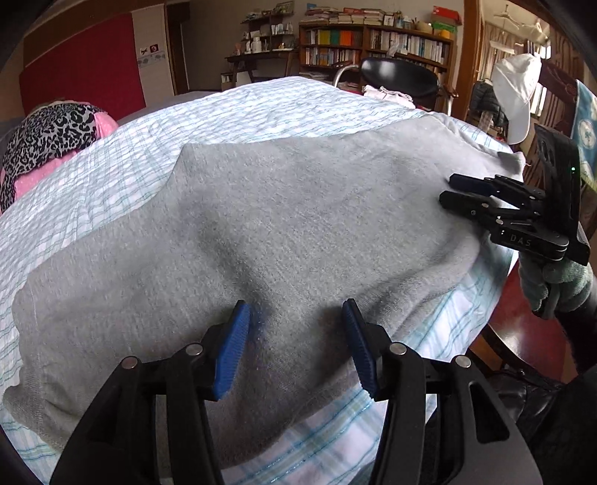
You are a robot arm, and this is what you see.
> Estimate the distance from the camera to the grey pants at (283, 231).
Depth: 6.4 inches.
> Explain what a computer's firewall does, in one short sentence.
A firewall monitors network traffic and blocks connections that its rules don't allow.
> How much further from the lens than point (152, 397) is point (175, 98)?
That's about 67.2 inches.
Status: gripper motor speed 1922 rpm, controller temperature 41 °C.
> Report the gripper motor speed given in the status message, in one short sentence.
The gripper motor speed is 1922 rpm.
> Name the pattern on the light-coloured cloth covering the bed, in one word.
Plaid
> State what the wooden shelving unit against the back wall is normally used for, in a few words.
Storing books
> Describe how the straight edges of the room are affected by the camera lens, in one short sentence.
The wide-angle lens makes them look curved, especially near the edges of the image.
